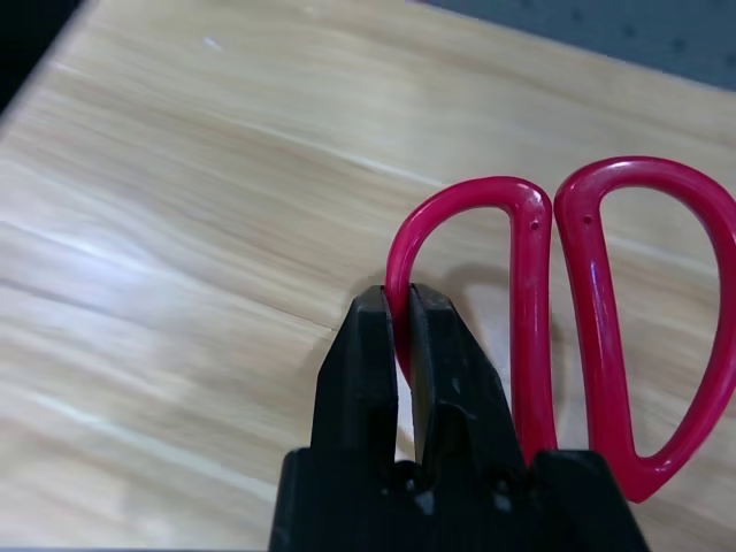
**Question:** Depth-wise, which is further back, the surface at <344, 254> or the surface at <390, 17>?
**Answer:** surface at <390, 17>

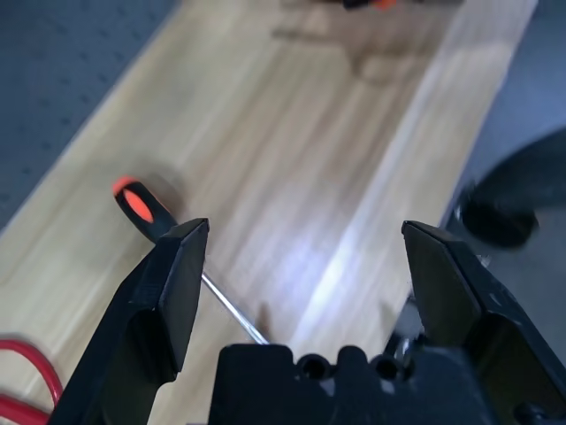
**Question:** Depth-wise, which is further back, the surface at <160, 26> or the surface at <94, 194>?
**Answer:** surface at <160, 26>

